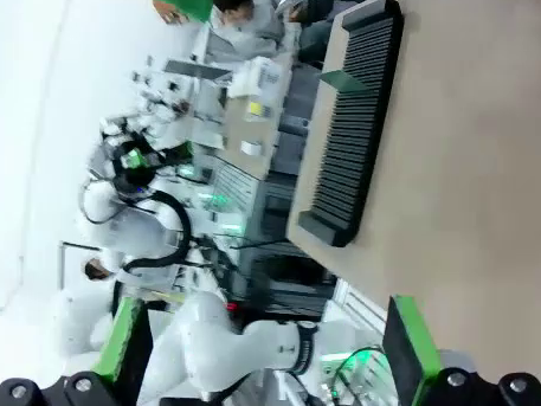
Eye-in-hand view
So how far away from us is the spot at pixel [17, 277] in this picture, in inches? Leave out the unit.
187.2
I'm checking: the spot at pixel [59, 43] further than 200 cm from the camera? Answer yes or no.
yes
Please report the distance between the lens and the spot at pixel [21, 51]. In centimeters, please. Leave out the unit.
422.3
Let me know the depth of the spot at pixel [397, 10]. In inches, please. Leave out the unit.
28.6
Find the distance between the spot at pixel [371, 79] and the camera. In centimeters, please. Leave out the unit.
78.4
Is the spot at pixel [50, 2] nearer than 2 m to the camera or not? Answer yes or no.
no
